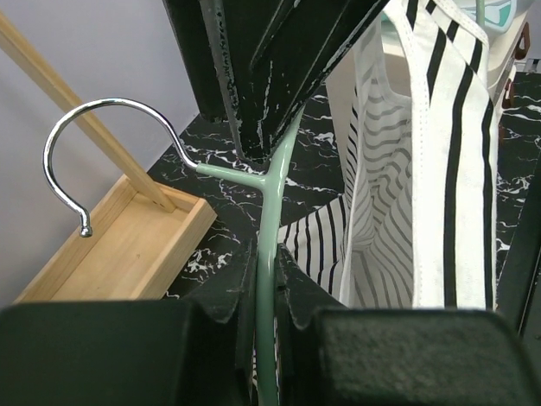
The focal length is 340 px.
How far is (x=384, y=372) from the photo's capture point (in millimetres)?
31

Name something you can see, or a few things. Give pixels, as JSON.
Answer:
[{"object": "green hanger", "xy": [272, 181]}]

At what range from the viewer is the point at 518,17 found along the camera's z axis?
34.2 centimetres

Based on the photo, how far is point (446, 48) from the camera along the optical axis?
180mm

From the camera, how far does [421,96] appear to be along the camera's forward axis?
0.573 feet

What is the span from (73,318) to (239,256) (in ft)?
0.295

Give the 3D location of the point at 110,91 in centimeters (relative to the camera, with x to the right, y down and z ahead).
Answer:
(-31.6, -22.1, 66.3)

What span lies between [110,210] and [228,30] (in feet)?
2.211

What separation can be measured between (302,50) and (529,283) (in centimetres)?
47.8

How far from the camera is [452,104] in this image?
179mm

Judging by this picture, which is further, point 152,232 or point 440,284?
point 152,232

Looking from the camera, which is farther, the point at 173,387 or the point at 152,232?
the point at 152,232

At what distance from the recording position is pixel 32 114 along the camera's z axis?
1.847 feet

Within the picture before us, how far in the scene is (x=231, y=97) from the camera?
0.115 meters

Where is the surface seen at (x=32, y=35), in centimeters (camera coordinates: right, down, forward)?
(-38.0, -26.7, 53.5)

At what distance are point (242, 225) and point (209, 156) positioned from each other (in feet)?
0.707

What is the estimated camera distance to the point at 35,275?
640 millimetres

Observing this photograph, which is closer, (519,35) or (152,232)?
(519,35)
